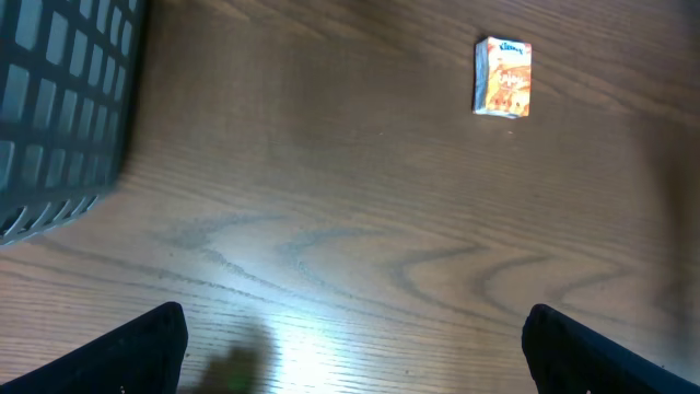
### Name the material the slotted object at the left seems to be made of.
Dark plastic

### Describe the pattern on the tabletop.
It has a wavy wood-grain pattern with darker streaks running through the brown.

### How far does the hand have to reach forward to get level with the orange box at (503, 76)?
0.302 metres more.

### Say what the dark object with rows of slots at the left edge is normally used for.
It looks like a basket, which is normally used for holding or carrying things.

